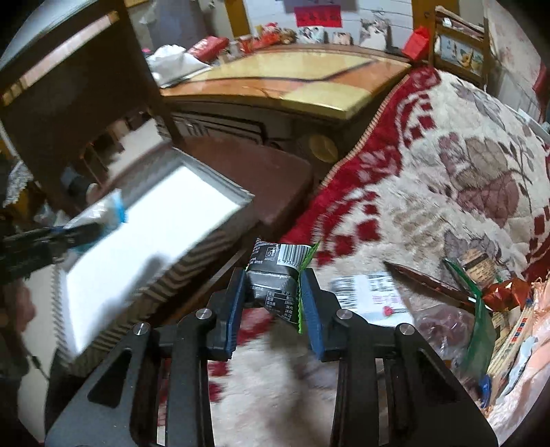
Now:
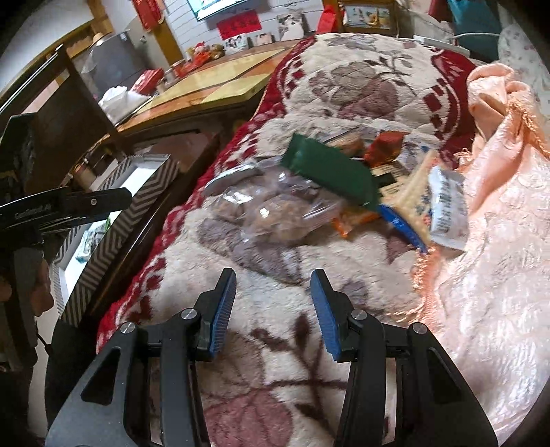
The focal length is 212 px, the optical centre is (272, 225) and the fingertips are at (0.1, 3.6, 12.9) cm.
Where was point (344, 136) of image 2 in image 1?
[482, 264]
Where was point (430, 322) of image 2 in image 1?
out of view
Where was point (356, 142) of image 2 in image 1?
[490, 280]
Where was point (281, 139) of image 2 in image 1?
[408, 226]
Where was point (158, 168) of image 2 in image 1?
[231, 213]
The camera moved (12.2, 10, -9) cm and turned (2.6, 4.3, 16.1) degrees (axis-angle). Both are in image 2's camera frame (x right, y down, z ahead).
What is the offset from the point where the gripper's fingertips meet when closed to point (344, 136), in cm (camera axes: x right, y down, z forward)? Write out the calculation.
Same point in image 1: (482, 264)
Lens distortion: too large to triangulate
Estimated depth ≈ 24.2 cm
Right of the camera ≈ 9.1 cm
Down from the camera ≈ -11.3 cm
From the fingertips = (right, down, depth) - fingertips = (9.1, -11.3, 24.2) - (0.1, 3.6, 12.9) = (9.0, -14.9, 11.3) cm
Would the fingertips close on that exact spot? no
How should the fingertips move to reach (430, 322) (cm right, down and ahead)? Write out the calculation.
Same point in image 1: out of view, so can't triangulate
Estimated depth ≈ 11.9 cm
Right of the camera ≈ 12.5 cm
Down from the camera ≈ 7.7 cm
From the fingertips = (right, down, depth) - fingertips = (12.5, 7.7, 11.9) - (0.1, 3.6, 12.9) = (12.4, 4.1, -1.0) cm
Would the fingertips close on that exact spot? no
